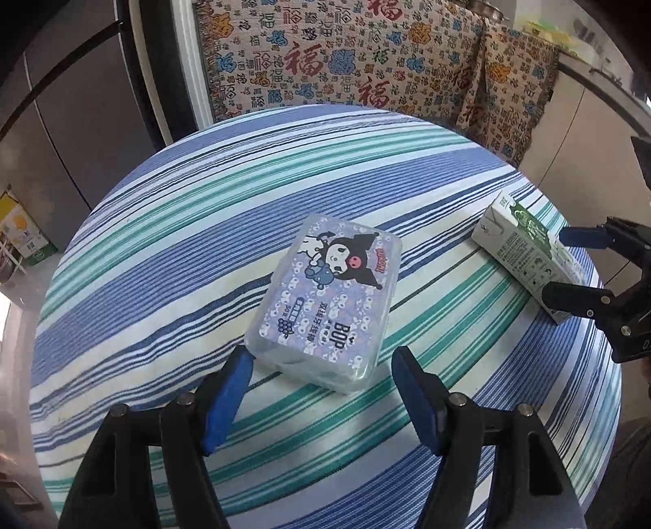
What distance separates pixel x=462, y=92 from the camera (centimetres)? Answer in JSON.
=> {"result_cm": 66.9}
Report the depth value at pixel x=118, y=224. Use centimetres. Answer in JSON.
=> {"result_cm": 19.0}
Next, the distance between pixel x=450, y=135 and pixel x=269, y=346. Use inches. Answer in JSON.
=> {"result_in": 15.3}
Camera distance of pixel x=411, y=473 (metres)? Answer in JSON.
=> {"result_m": 0.098}
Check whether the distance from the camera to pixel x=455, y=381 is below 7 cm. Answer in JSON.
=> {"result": false}
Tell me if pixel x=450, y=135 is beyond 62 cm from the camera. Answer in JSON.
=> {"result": false}
